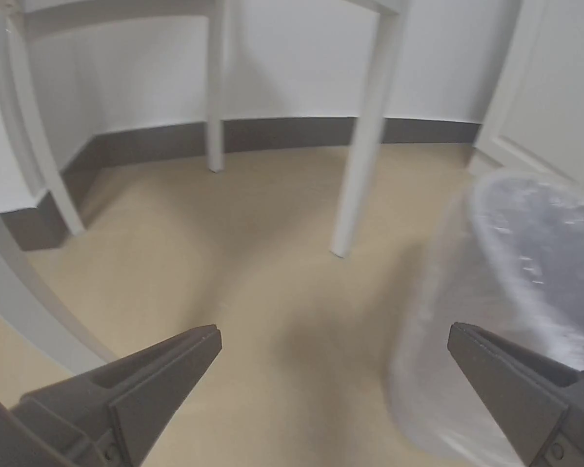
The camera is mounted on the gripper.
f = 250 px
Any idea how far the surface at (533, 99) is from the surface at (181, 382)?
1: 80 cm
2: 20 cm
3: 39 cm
1
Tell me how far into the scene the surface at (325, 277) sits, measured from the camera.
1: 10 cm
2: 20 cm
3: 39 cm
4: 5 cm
3
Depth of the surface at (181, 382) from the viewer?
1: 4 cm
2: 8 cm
2
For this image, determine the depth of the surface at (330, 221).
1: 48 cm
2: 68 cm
1
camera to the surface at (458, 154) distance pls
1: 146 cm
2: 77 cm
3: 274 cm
2
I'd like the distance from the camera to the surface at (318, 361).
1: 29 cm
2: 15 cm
1
